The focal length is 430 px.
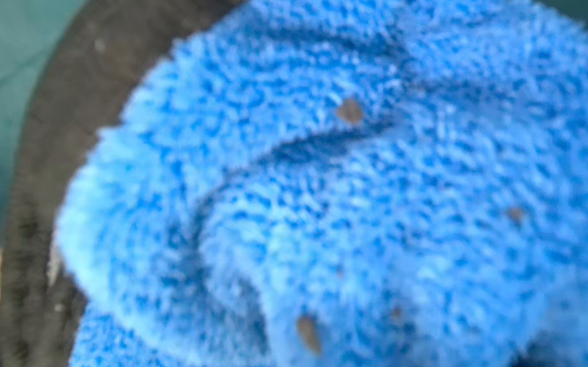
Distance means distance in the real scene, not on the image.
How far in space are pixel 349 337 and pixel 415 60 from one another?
0.128ft

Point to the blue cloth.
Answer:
[403,188]

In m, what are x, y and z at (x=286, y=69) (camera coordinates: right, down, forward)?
(-0.001, -0.016, 0.062)

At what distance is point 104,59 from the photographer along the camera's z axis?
0.066 meters

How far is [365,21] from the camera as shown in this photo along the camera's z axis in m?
0.064

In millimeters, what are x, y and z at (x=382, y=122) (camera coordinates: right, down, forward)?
(14, -9, 63)

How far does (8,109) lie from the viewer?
0.424ft

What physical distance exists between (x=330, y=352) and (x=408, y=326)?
1.2cm

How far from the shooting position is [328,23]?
63 millimetres

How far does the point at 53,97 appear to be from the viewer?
7.1 centimetres

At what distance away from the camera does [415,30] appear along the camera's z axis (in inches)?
2.53

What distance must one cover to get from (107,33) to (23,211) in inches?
1.43

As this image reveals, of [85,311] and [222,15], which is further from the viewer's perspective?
[85,311]

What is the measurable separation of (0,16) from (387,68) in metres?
0.113

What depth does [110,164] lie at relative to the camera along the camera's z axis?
0.068 m

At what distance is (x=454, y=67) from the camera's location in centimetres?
6.2
